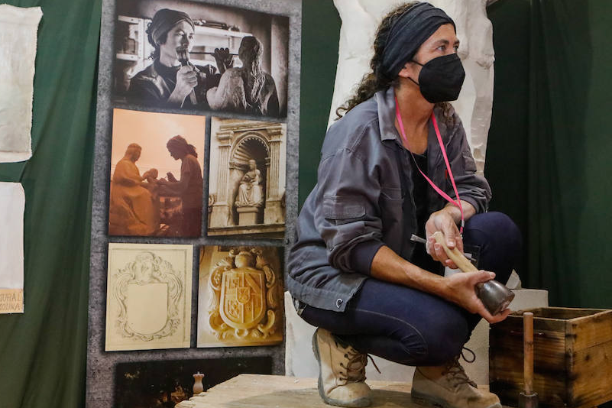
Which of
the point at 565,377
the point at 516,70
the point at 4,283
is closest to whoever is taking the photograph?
the point at 565,377

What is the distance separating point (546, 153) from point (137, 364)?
2.34m

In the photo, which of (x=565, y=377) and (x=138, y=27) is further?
(x=138, y=27)

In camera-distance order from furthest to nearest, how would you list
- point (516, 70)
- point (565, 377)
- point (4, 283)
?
point (516, 70)
point (4, 283)
point (565, 377)

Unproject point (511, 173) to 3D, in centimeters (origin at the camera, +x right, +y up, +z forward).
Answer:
(116, 17, 381)

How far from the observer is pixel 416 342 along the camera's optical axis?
1.97 meters

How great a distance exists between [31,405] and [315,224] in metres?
1.81

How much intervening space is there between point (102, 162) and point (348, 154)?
162 cm

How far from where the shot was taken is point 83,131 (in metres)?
3.24

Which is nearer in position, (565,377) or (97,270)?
(565,377)

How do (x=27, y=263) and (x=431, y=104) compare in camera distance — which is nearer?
(x=431, y=104)

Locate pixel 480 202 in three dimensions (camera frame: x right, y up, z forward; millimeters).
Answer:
(578, 7, 2245)

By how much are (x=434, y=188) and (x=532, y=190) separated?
1694 millimetres

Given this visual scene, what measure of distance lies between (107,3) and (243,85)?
75 cm

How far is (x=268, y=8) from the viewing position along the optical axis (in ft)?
11.7

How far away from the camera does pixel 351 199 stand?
2.05 meters

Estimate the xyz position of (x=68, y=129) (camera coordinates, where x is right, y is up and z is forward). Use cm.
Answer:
(-111, 35, 325)

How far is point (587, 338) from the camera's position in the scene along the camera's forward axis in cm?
213

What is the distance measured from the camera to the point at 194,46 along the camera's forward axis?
11.2 feet

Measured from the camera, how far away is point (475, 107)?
3301mm

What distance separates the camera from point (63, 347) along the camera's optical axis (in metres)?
3.20

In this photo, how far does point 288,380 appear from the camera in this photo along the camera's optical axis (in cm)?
255

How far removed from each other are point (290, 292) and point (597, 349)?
101cm
